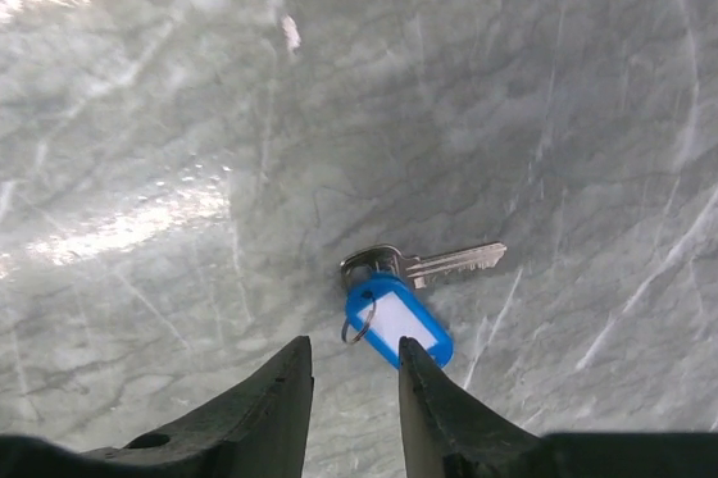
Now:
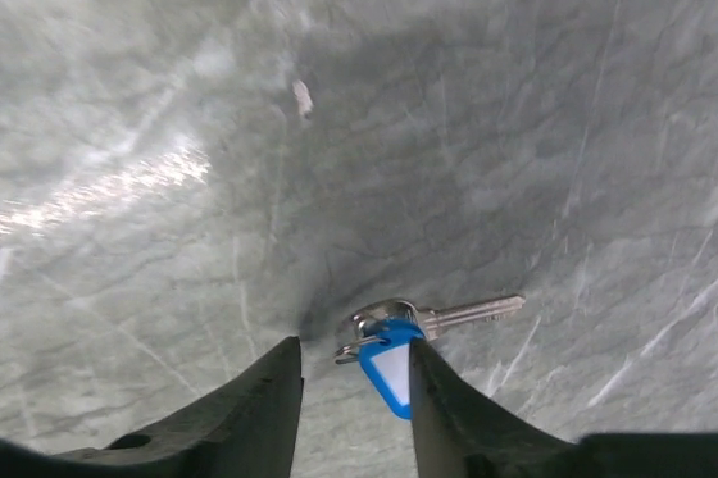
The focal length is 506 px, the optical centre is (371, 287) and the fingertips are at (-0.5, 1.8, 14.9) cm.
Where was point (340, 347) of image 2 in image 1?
[329, 297]
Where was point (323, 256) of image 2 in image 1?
[311, 197]
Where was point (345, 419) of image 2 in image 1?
[335, 380]
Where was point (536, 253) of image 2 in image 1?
[514, 197]
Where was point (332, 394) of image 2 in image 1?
[322, 350]
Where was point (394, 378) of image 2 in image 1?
[381, 330]
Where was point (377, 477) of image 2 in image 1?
[368, 449]
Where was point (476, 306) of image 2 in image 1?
[459, 253]
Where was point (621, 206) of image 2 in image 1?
[591, 150]
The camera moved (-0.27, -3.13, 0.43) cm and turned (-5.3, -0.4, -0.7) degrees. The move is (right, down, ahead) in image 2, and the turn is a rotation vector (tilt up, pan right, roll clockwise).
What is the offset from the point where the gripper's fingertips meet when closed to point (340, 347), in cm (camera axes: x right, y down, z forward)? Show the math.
Match in image 1: (329, 297)
Lens distortion: small
With the camera's turn undone = (329, 297) rotated by (5.3, 0.4, 0.7) degrees = (333, 250)
Shift in y = 250 - 347 = -97 px
Pixels from centre = 250 - 287 = -37 px
Depth = (focal length · move down - pixels from centre · move ahead) / shift = (506 · (-3.13) - (-37) · 0.43) / (-97) = (-1583.78 - (-15.91)) / (-97) = -1567.87 / (-97) = 16.2 cm
Right of the camera = (x - centre x) · depth / focal length = (340 - 371) · 16.2 / 506 = -1.0 cm
Down from the camera = (y - centre y) · depth / focal length = (347 - 287) · 16.2 / 506 = 1.9 cm
Offset = (right, down, depth) - fingertips = (-1.0, 1.9, 16.2) - (-0.5, 1.8, 14.9) = (-0.5, 0.1, 1.3) cm
Between the fingers? maybe
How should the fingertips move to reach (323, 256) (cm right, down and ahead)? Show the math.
Match in image 1: (311, 197)
Lens distortion: small
With the camera's turn undone = (311, 197) rotated by (5.3, 0.4, 0.7) degrees = (315, 147)
Shift in y = 147 - 256 = -109 px
Pixels from centre = 147 - 287 = -140 px
Depth = (focal length · move down - pixels from centre · move ahead) / shift = (506 · (-3.13) - (-140) · 0.43) / (-109) = (-1583.78 - (-60.2)) / (-109) = -1523.58 / (-109) = 14.0 cm
Right of the camera = (x - centre x) · depth / focal length = (323 - 371) · 14.0 / 506 = -1.3 cm
Down from the camera = (y - centre y) · depth / focal length = (256 - 287) · 14.0 / 506 = -0.9 cm
Offset = (right, down, depth) - fingertips = (-1.3, -0.9, 14.0) - (-0.5, 1.8, 14.9) = (-0.8, -2.7, -0.9) cm
Between the fingers? no
